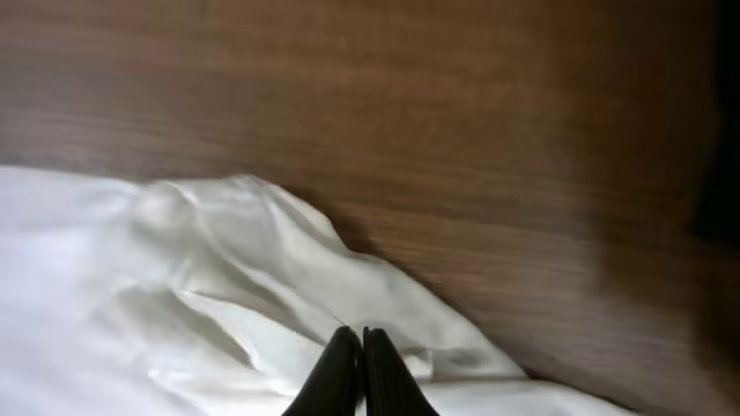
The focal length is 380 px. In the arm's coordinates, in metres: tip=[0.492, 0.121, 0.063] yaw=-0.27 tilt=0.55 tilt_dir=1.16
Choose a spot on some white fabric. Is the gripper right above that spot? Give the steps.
White fabric: pixel (183, 284)
Where the gripper would land: (353, 305)
Gap right in the image ≈ -0.073 m
Gap up in the image ≈ 0.008 m
Image right, in the arm's axes = (cos(yaw), sin(yaw)) = (cos(-0.27), sin(-0.27)) = (0.964, -0.267)
Image up, in the arm's axes = (-sin(yaw), cos(yaw)) = (0.267, 0.964)
Move = gap right × image right + gap up × image up = -0.073 × (0.964, -0.267) + 0.008 × (0.267, 0.964) = (-0.068, 0.027) m
Target = tip + move = (0.492, 0.121) + (-0.068, 0.027) = (0.424, 0.148) m
Length of the move = √((-0.068)² + 0.027²) = 0.073 m
Lined up (within 0.02 m)? 0.073 ≥ 0.02, so no
